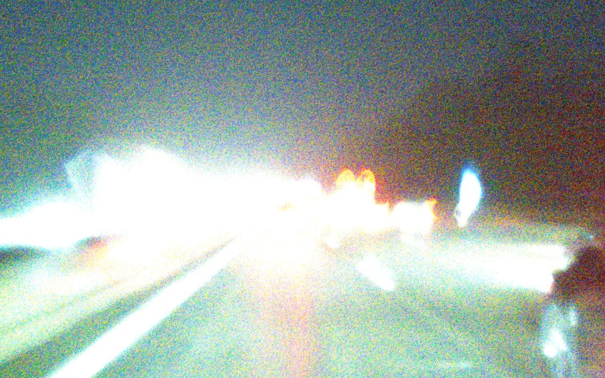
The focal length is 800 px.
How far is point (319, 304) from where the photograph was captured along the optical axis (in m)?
12.3

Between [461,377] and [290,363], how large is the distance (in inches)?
67.3

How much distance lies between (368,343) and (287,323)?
1.78 meters

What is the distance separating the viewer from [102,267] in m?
12.3

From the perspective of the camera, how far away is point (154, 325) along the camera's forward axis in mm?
10466

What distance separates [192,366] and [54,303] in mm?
2827

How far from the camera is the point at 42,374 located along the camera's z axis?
726cm

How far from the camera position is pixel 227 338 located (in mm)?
9397

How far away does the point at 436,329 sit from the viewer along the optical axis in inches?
398

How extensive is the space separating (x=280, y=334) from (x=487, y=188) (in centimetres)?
5766

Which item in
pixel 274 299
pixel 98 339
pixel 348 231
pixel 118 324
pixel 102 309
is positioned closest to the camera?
pixel 98 339

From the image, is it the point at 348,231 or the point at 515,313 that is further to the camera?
the point at 348,231

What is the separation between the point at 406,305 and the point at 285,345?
12.5ft

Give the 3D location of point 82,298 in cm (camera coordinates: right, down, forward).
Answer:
(-294, 139, 1068)

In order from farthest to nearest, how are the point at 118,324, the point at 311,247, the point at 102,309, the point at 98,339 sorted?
1. the point at 311,247
2. the point at 102,309
3. the point at 118,324
4. the point at 98,339

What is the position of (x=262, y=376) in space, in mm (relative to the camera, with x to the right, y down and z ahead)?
(-366, 1623, 7229)

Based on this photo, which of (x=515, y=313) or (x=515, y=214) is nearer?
(x=515, y=313)

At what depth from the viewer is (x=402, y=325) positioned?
10.6m

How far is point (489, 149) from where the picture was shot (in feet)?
214

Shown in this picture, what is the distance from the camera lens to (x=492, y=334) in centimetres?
991

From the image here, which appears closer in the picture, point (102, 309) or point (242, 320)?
point (242, 320)

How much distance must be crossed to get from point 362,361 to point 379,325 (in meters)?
2.30

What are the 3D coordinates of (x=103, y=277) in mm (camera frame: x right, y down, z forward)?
(-3058, 1303, 12276)
